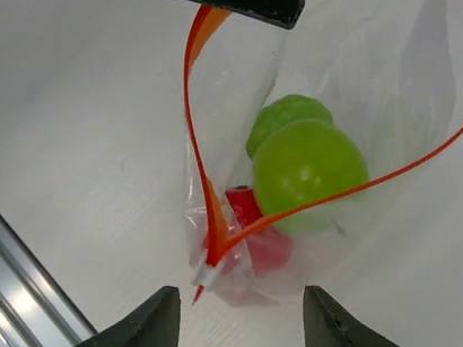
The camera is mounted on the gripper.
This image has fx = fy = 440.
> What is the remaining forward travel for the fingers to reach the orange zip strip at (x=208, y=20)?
0.097 m in the pointing direction.
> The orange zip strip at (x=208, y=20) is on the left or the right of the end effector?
Left for the orange zip strip at (x=208, y=20).
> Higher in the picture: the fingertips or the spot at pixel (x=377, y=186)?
In the picture, the spot at pixel (x=377, y=186) appears higher than the fingertips.
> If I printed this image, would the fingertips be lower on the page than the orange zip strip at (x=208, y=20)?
Yes.
